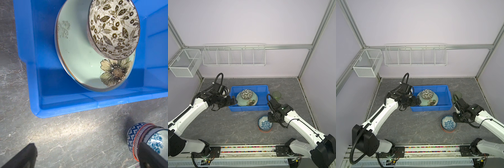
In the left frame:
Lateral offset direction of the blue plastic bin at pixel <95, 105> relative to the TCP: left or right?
right
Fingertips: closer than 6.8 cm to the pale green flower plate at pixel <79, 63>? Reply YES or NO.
NO
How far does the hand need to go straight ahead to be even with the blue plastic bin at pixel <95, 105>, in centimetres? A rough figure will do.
approx. 9 cm
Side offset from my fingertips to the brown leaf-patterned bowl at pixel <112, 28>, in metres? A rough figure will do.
right 0.07 m
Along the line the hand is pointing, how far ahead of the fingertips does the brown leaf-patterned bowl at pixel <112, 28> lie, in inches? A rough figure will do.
approx. 8 in
